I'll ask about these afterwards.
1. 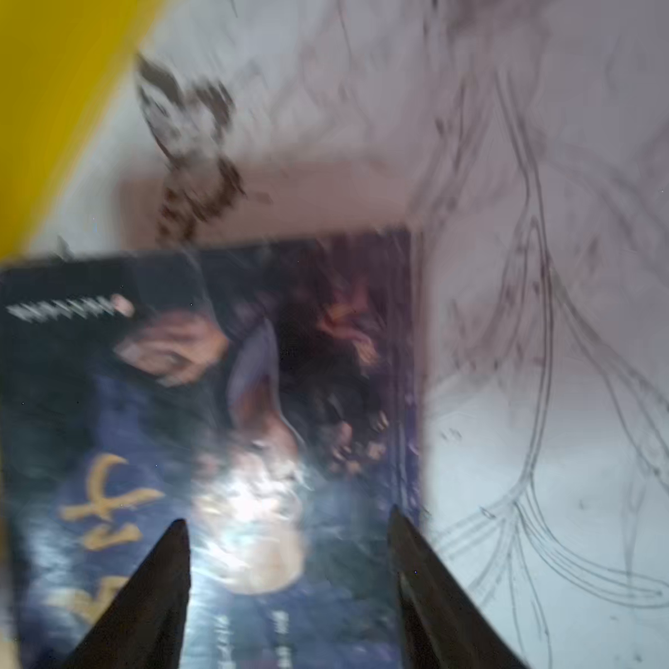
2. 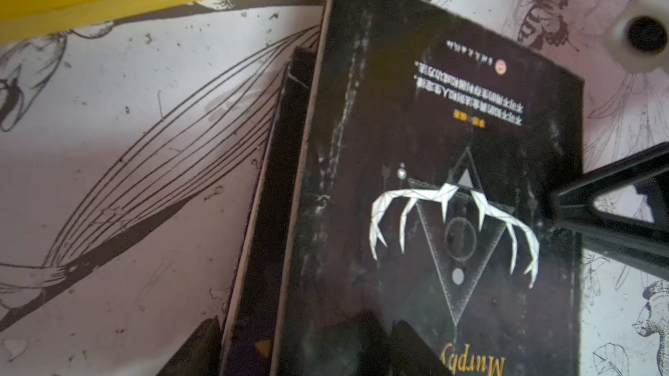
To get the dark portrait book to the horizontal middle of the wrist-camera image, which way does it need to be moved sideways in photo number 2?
left
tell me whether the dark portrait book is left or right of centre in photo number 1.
left
